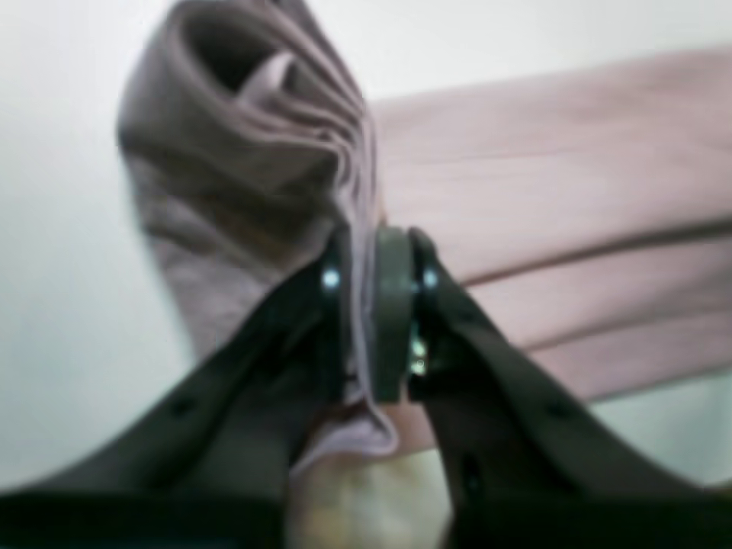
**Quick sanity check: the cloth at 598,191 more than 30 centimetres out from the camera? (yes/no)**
no

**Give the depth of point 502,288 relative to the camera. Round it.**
20 centimetres

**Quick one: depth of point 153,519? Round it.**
4 centimetres

